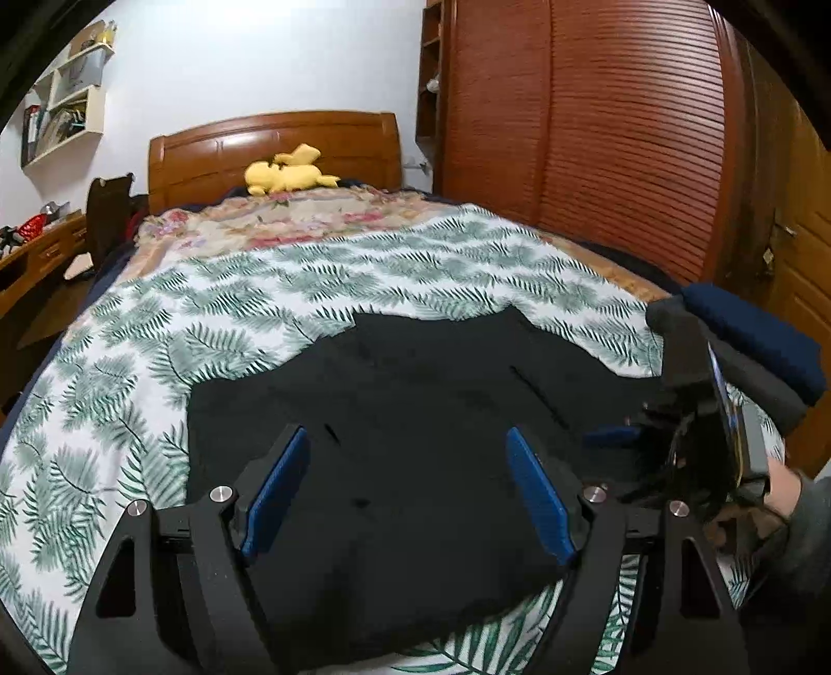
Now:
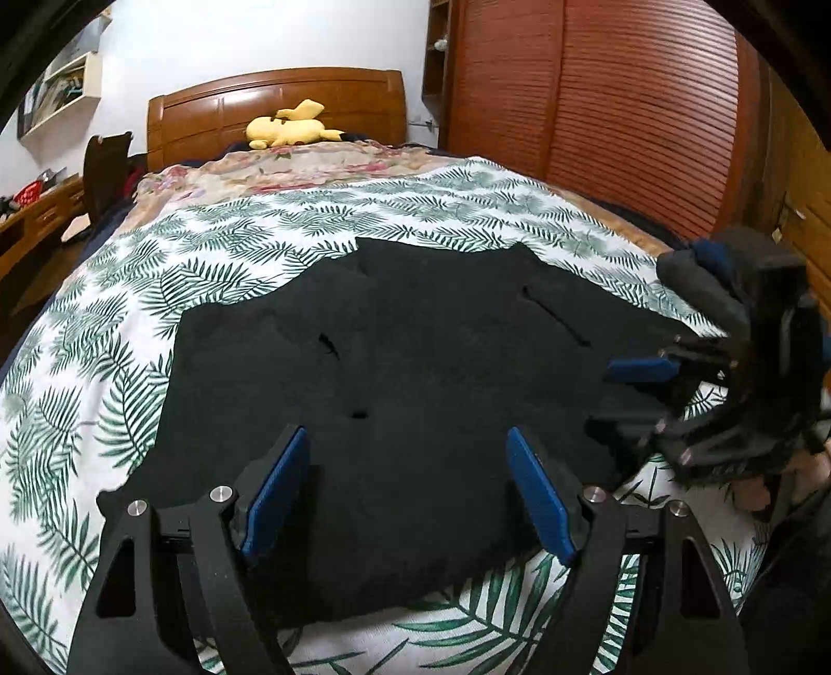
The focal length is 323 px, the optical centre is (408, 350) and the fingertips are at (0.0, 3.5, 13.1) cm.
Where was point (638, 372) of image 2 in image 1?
[610, 438]
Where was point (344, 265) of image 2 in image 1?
[342, 341]
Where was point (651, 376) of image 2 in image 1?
[620, 441]
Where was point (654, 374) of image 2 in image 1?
[623, 439]
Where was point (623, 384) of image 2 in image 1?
[602, 453]
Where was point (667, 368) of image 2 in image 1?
[631, 434]
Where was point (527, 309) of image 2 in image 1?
[515, 389]
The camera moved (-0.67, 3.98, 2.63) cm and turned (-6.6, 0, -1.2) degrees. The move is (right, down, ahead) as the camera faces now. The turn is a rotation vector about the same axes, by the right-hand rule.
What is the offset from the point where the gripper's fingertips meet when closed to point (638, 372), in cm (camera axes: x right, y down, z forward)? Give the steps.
Match in image 1: (610, 438)
Lens distortion: too large to triangulate
Depth ≈ 21.3 cm
Right of the camera ≈ 18.7 cm
Down from the camera ≈ 1.7 cm
From the fingertips = (right, down, depth) - fingertips = (18.7, 1.7, 21.3) - (0.0, 3.5, 13.1) = (18.7, -1.8, 8.2) cm
Between the fingers? no
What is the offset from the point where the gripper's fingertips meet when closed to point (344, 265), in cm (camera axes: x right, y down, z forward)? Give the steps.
Match in image 1: (342, 341)
Lens distortion: too large to triangulate
Depth ≈ 34.5 cm
Right of the camera ≈ -7.1 cm
Down from the camera ≈ -9.5 cm
From the fingertips = (right, down, depth) - fingertips = (-7.1, -9.5, 34.5) - (0.0, 3.5, 13.1) = (-7.1, -13.0, 21.4) cm
Between the fingers? no
